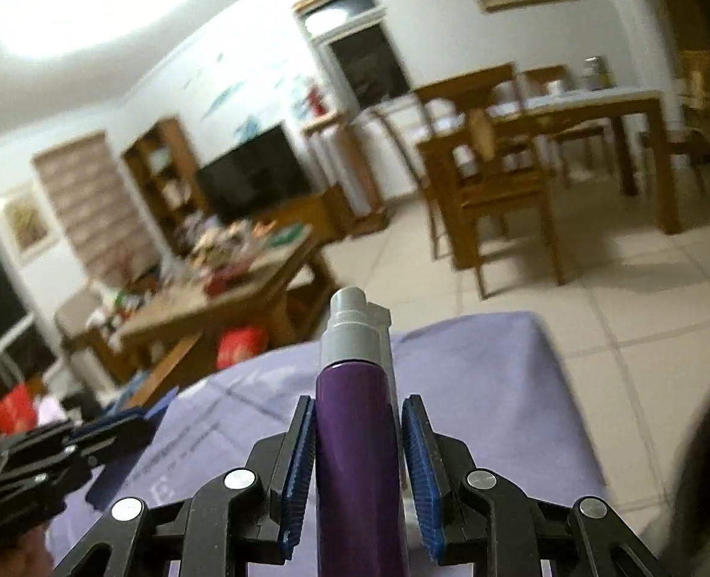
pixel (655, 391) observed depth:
85.9 cm.
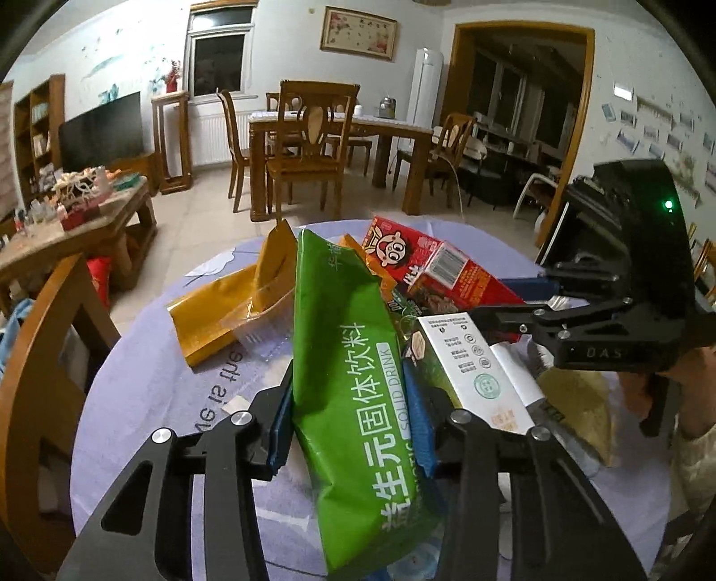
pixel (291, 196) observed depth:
213.5 cm.
